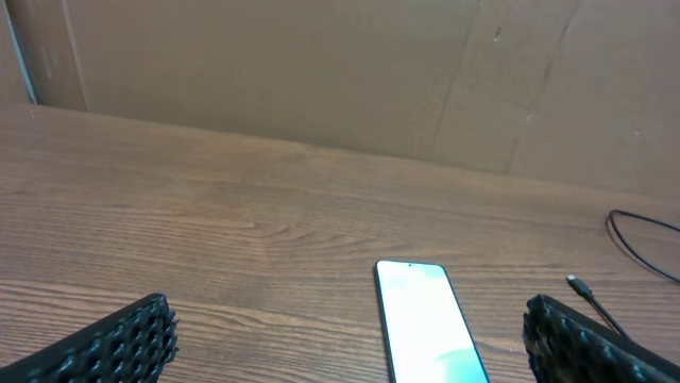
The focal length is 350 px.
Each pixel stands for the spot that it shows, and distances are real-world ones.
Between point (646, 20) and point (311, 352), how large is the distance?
2.157ft

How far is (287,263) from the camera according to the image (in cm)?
35.5

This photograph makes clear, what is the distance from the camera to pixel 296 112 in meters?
0.62

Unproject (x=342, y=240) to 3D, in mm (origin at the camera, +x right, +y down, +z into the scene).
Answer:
(2, 56, 399)

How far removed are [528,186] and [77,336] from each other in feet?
2.17

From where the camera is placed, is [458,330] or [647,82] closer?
[458,330]

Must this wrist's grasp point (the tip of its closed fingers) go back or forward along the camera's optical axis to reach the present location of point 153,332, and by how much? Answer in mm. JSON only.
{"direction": "back", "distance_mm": 17}

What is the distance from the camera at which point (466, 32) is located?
0.53 meters

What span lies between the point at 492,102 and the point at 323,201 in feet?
1.13

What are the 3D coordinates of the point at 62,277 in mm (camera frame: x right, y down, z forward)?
(-244, 74, 299)

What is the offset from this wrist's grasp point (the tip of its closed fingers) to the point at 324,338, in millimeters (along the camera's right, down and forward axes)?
(-12, 87, 189)

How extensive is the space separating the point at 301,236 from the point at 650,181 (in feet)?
2.21

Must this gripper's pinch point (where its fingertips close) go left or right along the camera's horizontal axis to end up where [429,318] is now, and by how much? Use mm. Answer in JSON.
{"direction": "right", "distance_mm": 81}

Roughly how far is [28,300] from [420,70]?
1.838ft

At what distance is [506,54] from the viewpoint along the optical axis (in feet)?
1.79

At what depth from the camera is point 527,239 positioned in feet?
1.50

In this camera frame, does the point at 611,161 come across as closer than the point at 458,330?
No

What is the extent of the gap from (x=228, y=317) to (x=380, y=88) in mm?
441

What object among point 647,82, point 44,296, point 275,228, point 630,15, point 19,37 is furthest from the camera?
point 19,37

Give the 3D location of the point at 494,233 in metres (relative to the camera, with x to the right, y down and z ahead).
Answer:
(0.205, 0.055, 0.459)

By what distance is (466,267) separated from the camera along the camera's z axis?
38.9 cm

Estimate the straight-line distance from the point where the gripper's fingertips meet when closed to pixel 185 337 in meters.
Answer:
0.22

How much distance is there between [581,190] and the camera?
0.62m

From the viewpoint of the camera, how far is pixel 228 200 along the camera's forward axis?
0.44 meters

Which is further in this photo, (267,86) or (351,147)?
(351,147)

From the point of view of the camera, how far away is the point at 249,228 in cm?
39.4

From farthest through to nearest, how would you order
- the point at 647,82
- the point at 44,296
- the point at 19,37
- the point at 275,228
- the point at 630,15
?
the point at 19,37
the point at 647,82
the point at 630,15
the point at 275,228
the point at 44,296
